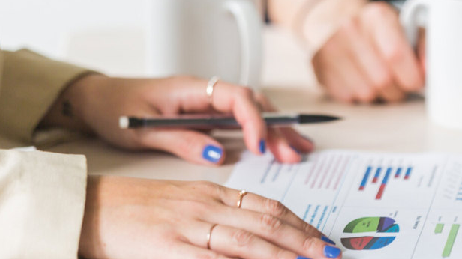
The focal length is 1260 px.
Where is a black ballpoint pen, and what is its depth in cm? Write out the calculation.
Location: (219, 121)
Edges: (118, 123), (337, 117)
Span in the image = sqrt((337 - 118)**2 + (123 - 117)**2) = 219 px
Actual span ~ 14.0 cm
Distance from the camera = focal length * actual span / span in the image = 1260 * 14.0 / 219 = 80.5 cm
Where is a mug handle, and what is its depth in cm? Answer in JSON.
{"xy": [247, 40], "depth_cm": 89.0}
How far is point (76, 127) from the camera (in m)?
0.851
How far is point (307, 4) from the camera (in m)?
1.097
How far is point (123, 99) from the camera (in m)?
0.833
